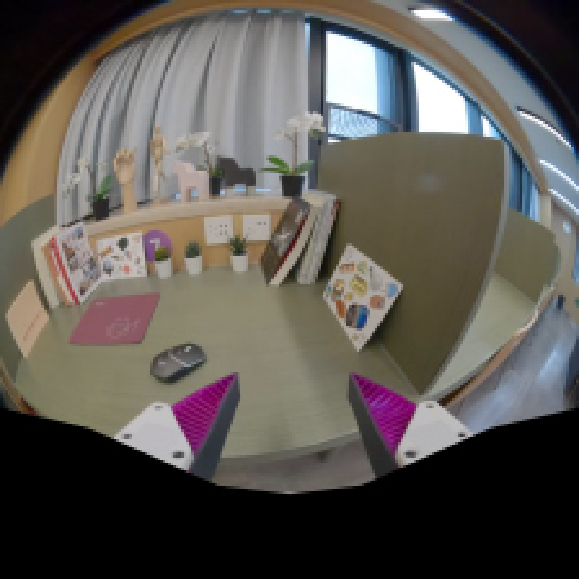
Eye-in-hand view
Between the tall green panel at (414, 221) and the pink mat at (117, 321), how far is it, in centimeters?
66.5 centimeters
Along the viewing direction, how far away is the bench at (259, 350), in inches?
16.1 inches
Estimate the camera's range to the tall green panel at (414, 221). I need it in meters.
0.305 meters
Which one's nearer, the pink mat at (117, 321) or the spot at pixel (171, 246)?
the pink mat at (117, 321)
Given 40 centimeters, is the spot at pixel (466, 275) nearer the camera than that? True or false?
true
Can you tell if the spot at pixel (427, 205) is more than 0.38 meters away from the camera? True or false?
false
